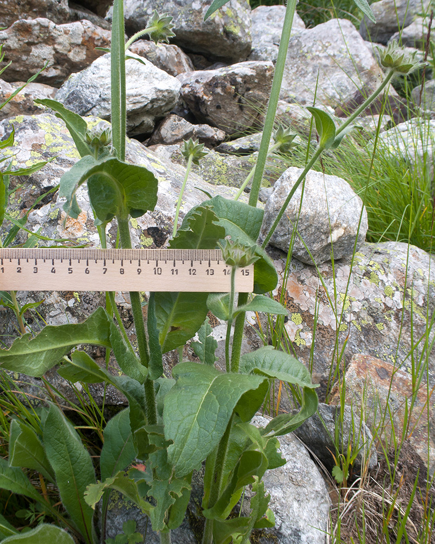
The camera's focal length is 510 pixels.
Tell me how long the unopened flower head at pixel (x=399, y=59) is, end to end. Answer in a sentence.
Taking its longest dimension, the unopened flower head at pixel (x=399, y=59) measures about 2.8 centimetres.

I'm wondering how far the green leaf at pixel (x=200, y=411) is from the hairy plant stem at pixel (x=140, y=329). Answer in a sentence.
The straight-line distance between the hairy plant stem at pixel (x=140, y=329) and the green leaf at pixel (x=200, y=411) is 6.9 centimetres.

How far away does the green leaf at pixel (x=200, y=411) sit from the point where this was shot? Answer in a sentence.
From where the picture was taken, the green leaf at pixel (x=200, y=411) is about 25.6 centimetres away.

